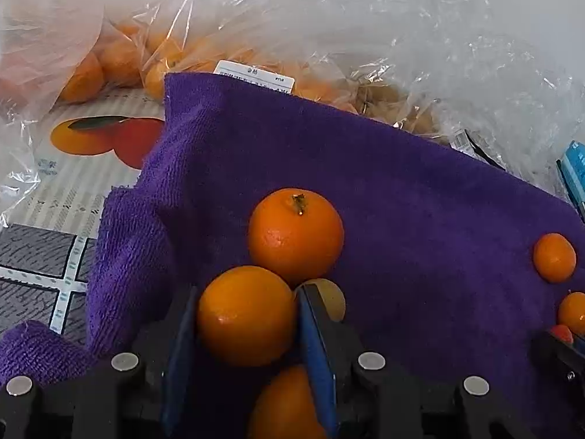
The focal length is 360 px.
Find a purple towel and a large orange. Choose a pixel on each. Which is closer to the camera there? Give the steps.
Purple towel: pixel (443, 288), depth ~ 17.2 cm
Large orange: pixel (295, 228), depth ~ 13.9 cm
Compare the depths: 13.9 < 17.2
Closer: large orange
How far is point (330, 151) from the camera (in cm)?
21.5
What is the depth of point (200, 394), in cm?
11.0
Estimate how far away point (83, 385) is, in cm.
6.6
